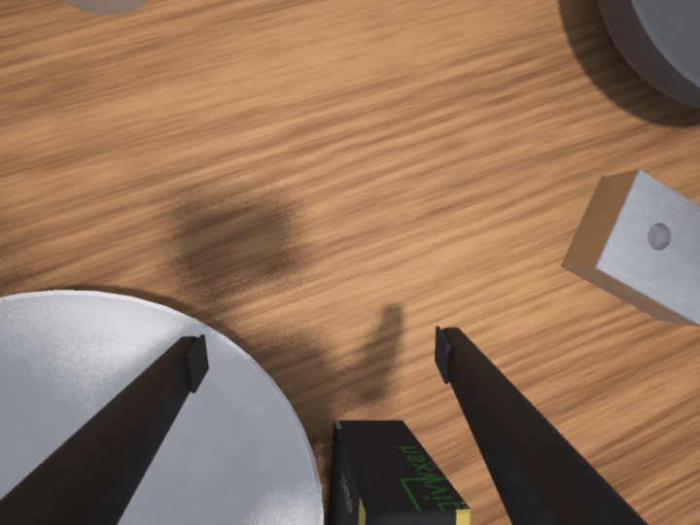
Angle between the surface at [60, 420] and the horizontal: 0 deg
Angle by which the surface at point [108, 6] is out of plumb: 0 deg
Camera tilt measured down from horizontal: 80 deg
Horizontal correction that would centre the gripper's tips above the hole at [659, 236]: 0.160 m
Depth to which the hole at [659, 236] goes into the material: 0.007 m
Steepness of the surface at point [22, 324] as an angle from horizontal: 38 deg
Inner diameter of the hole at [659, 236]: 0.012 m
